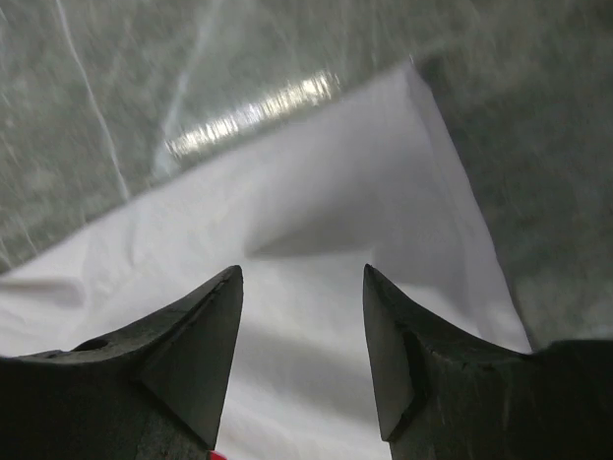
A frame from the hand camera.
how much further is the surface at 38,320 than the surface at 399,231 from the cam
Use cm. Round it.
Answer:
10 cm
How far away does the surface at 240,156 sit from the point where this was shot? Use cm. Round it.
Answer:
16 cm
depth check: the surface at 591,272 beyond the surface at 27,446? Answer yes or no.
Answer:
yes
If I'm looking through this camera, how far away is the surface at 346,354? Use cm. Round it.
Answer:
18 cm
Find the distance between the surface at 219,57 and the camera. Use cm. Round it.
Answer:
14 cm
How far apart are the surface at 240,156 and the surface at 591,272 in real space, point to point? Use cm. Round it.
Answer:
14 cm
